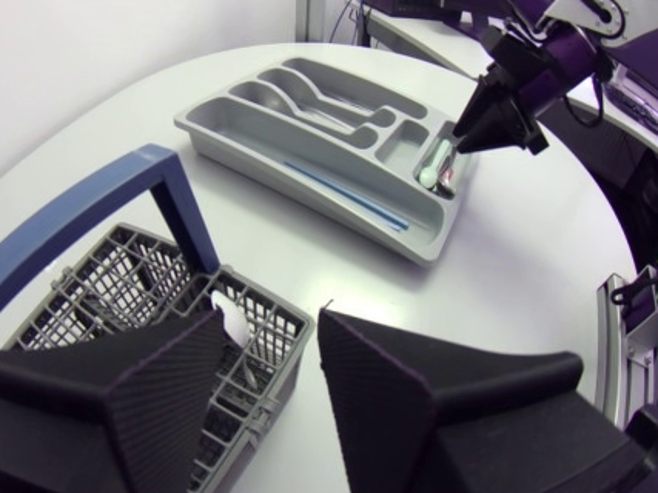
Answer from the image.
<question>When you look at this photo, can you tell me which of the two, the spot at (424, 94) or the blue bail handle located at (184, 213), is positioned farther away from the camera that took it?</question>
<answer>the spot at (424, 94)</answer>
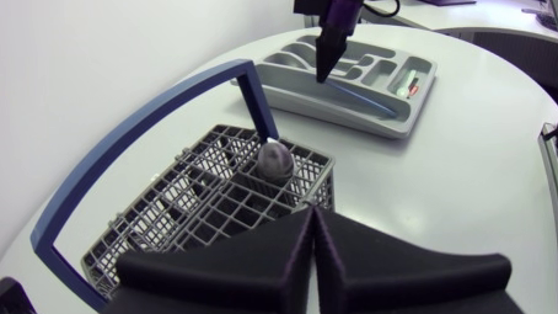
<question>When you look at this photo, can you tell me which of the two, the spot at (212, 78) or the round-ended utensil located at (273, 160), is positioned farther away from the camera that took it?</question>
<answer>the round-ended utensil located at (273, 160)</answer>
